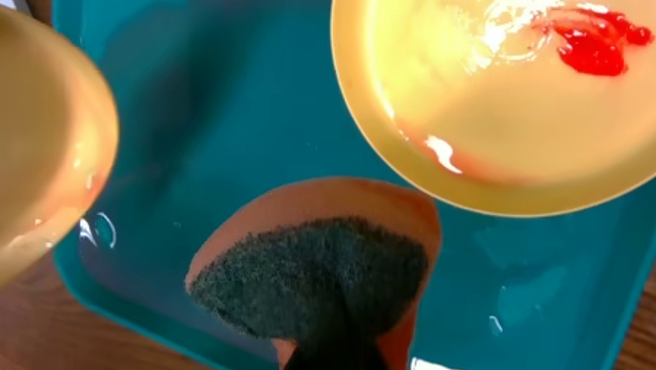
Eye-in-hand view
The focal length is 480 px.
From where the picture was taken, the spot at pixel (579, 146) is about 9.3 in away.
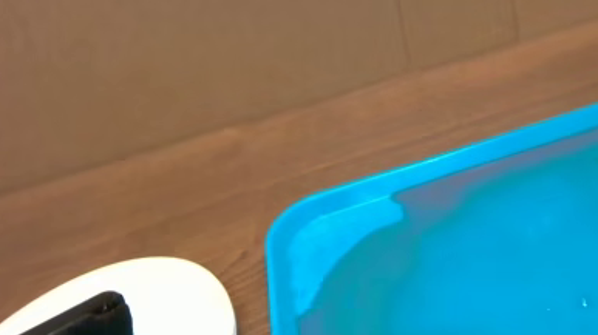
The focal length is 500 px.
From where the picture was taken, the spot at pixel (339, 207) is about 15.8 in away.
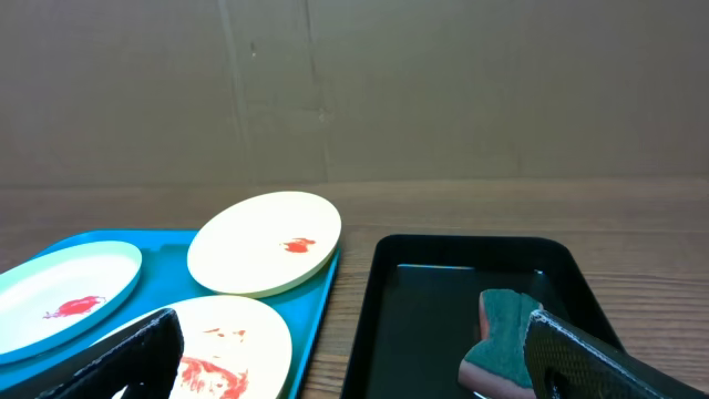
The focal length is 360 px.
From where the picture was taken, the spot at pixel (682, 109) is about 19.9 in away.
